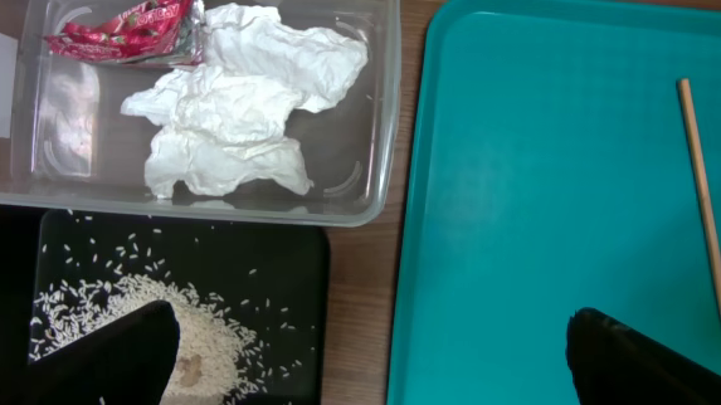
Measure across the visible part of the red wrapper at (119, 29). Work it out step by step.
Physical span: about 11.2 cm
Edges: (62, 32), (199, 27)
Span in pixels = sqrt((199 - 62)^2 + (32 - 27)^2) = 137 px
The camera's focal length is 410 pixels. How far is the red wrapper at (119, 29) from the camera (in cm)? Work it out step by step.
Depth = focal length * physical span / span in pixels = 410 * 11.2 / 137 = 33.5 cm
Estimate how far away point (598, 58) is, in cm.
35.3
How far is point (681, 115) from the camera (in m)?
0.350
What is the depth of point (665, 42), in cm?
35.2
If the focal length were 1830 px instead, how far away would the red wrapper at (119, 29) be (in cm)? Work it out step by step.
Depth = focal length * physical span / span in pixels = 1830 * 11.2 / 137 = 149.6 cm
